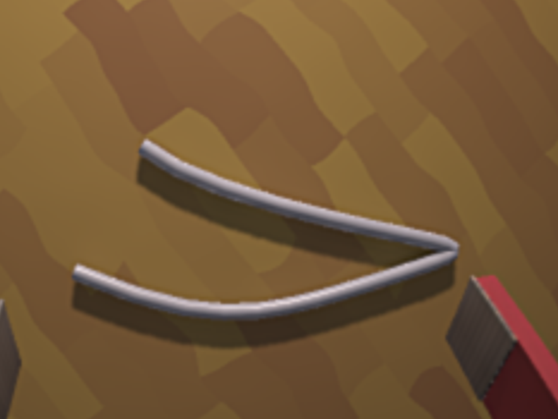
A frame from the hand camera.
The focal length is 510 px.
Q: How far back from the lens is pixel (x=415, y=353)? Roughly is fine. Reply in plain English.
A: 20 cm from the camera.
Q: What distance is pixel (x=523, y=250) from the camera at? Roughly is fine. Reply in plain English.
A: I'd say 21 cm.
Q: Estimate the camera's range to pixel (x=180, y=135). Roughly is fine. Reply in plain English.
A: Estimated at 18 cm.
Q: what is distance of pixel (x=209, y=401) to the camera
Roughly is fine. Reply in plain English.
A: Looks like 18 cm.
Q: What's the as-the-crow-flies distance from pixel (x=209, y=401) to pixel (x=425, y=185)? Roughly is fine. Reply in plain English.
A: They're about 12 cm apart.
